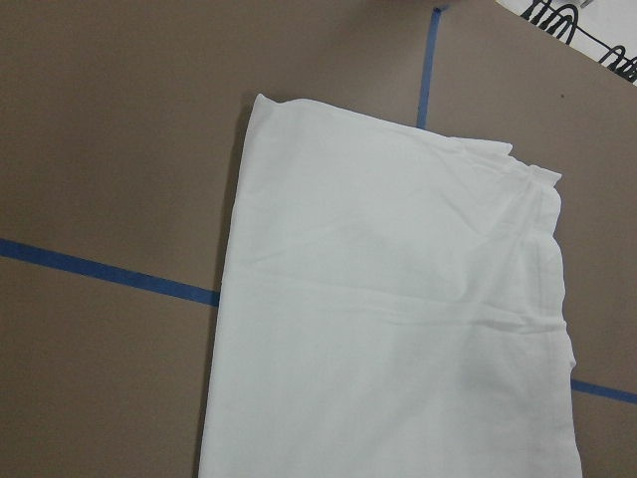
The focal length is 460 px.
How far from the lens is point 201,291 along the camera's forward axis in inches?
12.50

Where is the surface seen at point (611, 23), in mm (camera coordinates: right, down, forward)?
(511, -381, 802)

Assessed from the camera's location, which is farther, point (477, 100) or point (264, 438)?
point (477, 100)

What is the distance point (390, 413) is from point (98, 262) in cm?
23.5

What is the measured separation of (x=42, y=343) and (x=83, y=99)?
0.533ft

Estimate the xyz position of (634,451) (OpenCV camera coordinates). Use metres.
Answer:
(0.310, 0.206, 0.451)

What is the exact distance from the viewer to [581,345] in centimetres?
45.4

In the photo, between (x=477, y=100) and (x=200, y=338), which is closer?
(x=200, y=338)

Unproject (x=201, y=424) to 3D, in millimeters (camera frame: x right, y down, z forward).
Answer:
(-76, 118, 298)

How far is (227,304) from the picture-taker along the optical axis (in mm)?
319

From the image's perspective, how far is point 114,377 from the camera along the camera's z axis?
28.4 centimetres

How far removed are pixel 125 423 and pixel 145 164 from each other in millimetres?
169

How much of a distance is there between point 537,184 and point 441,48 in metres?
0.173

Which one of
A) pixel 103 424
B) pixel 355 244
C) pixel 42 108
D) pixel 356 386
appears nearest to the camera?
pixel 103 424

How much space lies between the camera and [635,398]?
46.8 centimetres

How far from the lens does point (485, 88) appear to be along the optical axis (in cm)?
48.4

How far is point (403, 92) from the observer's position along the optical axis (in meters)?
0.436

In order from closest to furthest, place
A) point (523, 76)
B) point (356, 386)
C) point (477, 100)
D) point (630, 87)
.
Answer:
1. point (356, 386)
2. point (477, 100)
3. point (523, 76)
4. point (630, 87)

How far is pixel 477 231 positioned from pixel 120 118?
1.035ft

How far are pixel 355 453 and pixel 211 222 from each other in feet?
0.643

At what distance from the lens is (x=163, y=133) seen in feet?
1.090

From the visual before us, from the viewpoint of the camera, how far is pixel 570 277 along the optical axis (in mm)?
471
